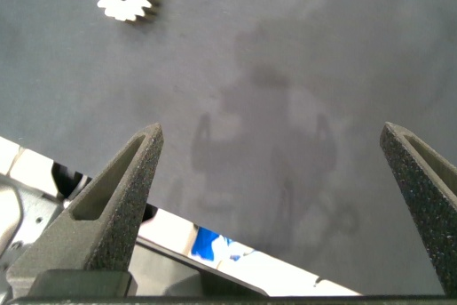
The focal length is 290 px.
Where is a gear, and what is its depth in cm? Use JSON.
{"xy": [123, 10], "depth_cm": 21.7}
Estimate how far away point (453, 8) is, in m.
0.230
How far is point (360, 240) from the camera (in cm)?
28.2
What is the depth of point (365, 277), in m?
0.291
